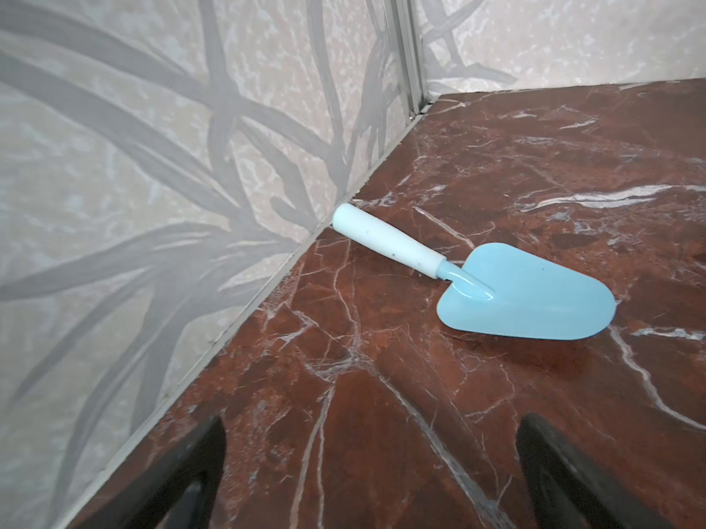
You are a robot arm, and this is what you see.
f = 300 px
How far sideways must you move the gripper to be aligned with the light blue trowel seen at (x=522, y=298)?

Right: 9.4cm

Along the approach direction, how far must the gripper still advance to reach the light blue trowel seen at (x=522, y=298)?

9.0cm

